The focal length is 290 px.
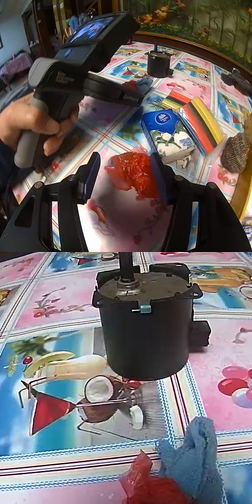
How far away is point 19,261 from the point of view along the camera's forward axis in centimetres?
44.9

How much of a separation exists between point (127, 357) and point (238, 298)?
163 mm

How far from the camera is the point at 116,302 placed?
0.512 ft

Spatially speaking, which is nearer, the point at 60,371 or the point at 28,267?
the point at 60,371

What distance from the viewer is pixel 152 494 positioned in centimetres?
9.8

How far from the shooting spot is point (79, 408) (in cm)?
17.4

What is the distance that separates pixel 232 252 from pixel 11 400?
0.380 meters

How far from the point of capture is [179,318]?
16.4cm

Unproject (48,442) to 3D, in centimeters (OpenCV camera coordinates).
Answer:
(-4.4, 3.5, 15.7)

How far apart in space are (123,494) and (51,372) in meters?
0.109

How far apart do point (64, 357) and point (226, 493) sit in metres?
0.149

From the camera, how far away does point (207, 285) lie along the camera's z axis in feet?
0.974

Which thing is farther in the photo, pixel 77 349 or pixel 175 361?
pixel 77 349

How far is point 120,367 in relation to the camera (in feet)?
0.614

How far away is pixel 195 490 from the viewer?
9.7 centimetres

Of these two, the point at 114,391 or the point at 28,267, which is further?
the point at 28,267

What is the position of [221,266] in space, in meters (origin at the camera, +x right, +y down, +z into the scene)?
(0.118, -0.153, 0.346)

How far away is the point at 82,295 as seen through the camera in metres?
0.297

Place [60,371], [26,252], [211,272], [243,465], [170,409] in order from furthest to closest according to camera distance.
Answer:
[26,252] > [211,272] > [60,371] > [170,409] > [243,465]

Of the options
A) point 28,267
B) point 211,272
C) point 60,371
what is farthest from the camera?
point 28,267

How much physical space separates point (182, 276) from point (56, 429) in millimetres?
122

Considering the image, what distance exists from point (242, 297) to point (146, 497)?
247 mm

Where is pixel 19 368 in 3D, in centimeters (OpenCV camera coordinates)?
(-8.1, -1.0, 21.1)
